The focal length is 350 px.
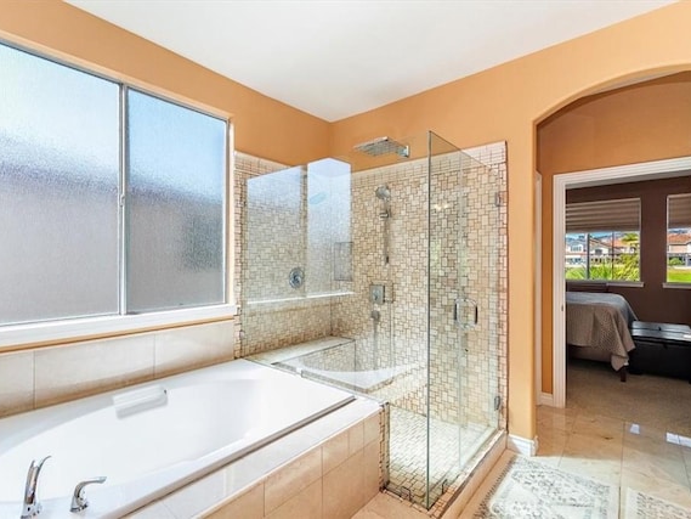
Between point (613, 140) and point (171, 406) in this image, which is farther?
point (613, 140)

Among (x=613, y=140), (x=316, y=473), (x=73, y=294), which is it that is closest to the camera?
(x=316, y=473)

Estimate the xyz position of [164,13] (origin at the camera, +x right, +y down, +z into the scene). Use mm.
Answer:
(-994, -1343, 1871)

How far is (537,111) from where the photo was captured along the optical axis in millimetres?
2285

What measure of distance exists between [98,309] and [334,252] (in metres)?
1.80

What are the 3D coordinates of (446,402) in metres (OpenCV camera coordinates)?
(0.61, 0.88, 2.19)

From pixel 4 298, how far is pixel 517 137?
3.07m

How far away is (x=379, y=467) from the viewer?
5.77 feet

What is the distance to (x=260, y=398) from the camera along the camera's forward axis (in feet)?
7.09

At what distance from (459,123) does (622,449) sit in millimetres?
2452

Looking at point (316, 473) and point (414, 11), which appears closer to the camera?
point (316, 473)

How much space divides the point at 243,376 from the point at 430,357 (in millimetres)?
1190

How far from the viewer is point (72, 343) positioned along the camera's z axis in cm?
177

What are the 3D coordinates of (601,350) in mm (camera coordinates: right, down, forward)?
(2729, 976, 3880)

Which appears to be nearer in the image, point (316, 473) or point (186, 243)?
point (316, 473)

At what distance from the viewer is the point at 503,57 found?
2.35 m

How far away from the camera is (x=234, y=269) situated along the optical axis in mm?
2603

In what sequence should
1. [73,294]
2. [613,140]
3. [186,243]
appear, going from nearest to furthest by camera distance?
[73,294] < [186,243] < [613,140]

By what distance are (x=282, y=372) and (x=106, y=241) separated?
1348mm

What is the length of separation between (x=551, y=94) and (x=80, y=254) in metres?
2.96

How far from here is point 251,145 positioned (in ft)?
8.83

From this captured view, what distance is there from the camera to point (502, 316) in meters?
2.42

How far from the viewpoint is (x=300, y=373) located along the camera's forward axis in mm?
2325
